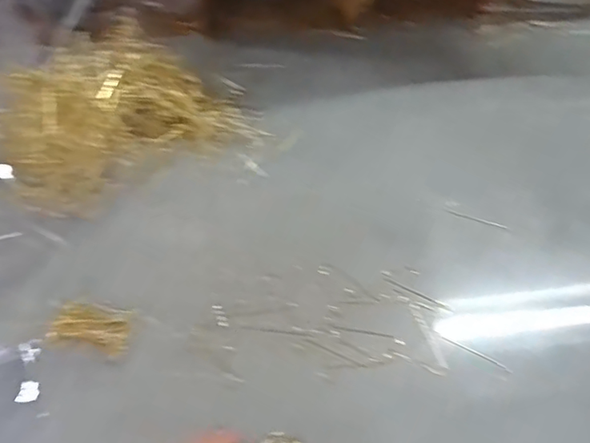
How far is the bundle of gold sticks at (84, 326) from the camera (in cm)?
43.8
